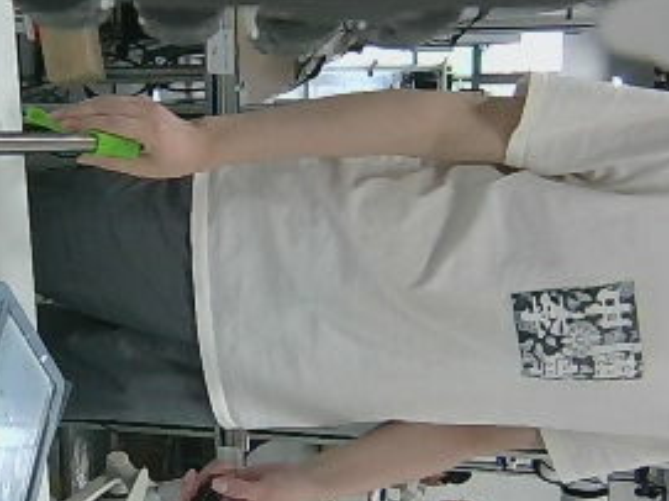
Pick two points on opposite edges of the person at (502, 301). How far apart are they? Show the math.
Real span ≈ 38.0 cm
Opposite edges: (493, 96), (509, 449)
Apparent span = √((509 - 493)² + (449 - 96)²) = 353 px
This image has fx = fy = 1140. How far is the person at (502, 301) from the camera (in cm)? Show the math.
Distance from the camera = focal length · real span / apparent span = 1140 · 38.0 / 353 = 122.7 cm
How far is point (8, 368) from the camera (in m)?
1.040
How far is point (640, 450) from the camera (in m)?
1.156
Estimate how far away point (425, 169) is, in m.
1.144
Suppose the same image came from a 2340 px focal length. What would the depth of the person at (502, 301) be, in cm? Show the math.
Distance from the camera = focal length · real span / apparent span = 2340 · 38.0 / 353 = 251.9 cm
